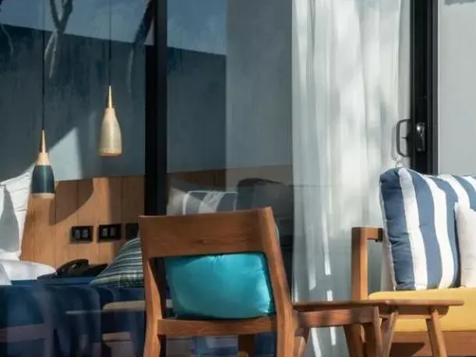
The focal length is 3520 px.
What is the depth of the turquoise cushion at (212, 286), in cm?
1034.2
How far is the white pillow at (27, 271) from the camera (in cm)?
1043.4
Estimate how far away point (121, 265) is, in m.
11.21
